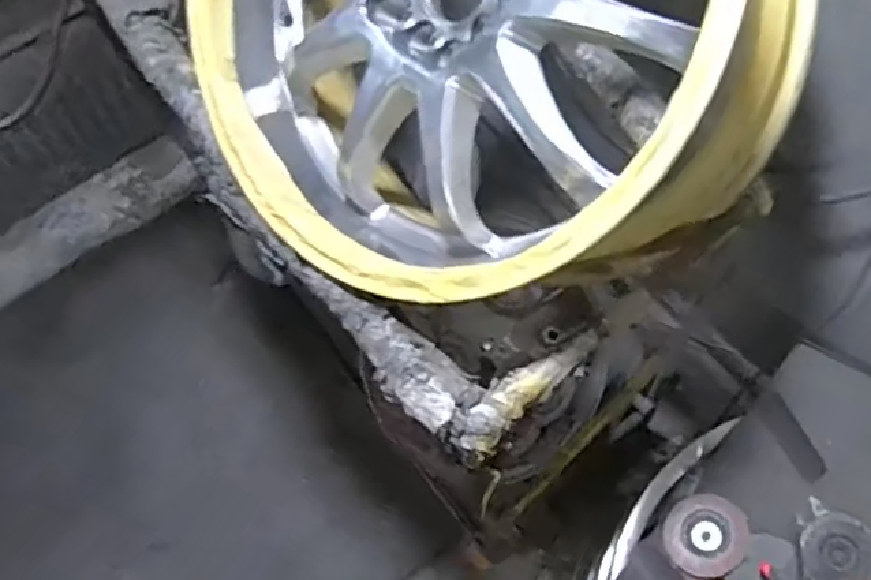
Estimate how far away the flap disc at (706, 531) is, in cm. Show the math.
Endpoints: (661, 536), (750, 536)
Physical size: about 10.2 cm
Size in the image = 750 - 661 = 89 px
Focal length: about 770 px
Distance from the camera = focal length * physical size / size in the image = 770 * 10.2 / 89 = 88.2 cm
